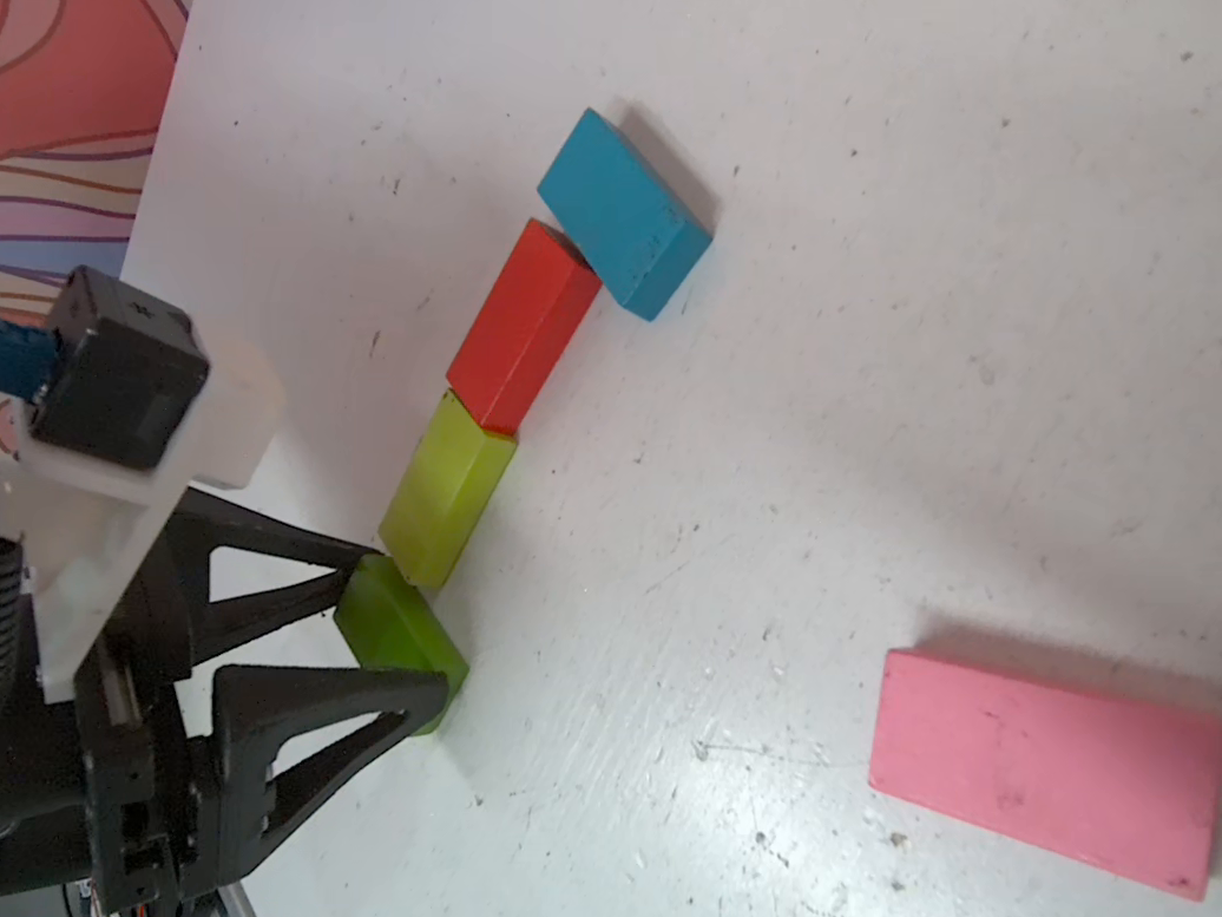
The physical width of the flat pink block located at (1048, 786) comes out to 3 cm.
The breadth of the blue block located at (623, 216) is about 3 cm.
